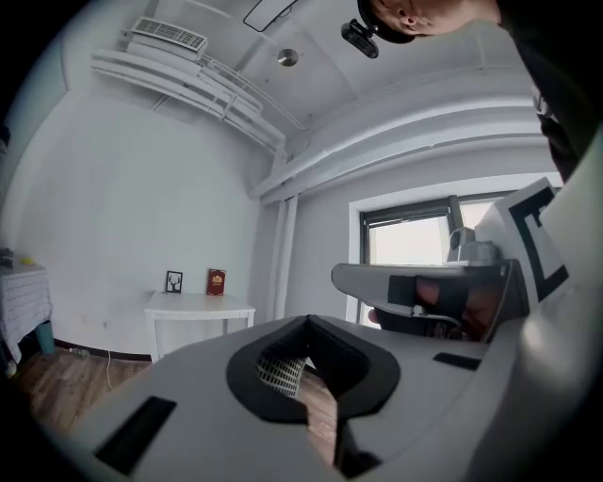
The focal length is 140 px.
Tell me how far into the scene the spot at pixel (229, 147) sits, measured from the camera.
I'd say 1519 millimetres.
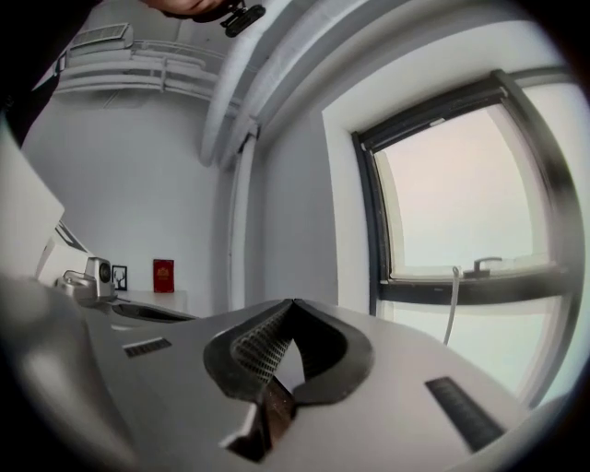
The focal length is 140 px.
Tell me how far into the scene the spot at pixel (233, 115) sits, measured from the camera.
I'd say 927 millimetres.
